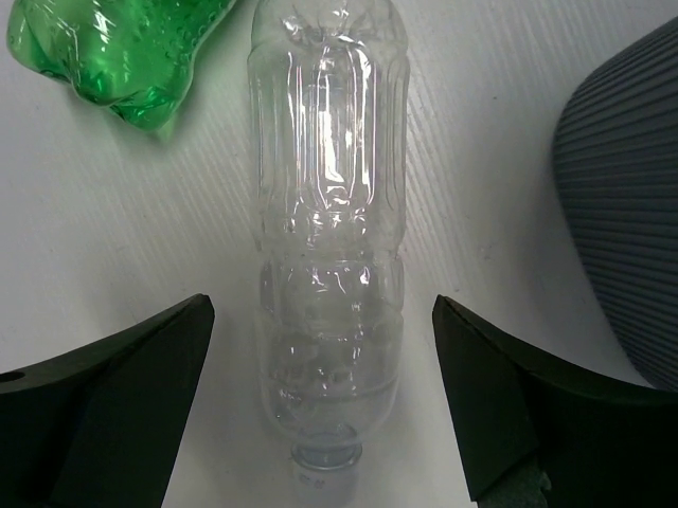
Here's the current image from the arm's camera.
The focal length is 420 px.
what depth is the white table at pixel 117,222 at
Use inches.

8.0 inches

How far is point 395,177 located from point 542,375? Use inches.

5.5 inches

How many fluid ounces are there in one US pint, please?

16 US fluid ounces

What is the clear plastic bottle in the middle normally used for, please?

Holding drinks

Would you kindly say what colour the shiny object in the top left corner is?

The shiny object in the top left corner is green.

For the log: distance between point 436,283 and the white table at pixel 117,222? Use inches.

6.4 inches

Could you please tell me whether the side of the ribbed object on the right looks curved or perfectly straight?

The side of the ribbed object looks curved.

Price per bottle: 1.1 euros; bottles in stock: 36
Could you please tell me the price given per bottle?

The price per bottle is 1.1 euros.

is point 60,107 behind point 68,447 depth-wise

yep

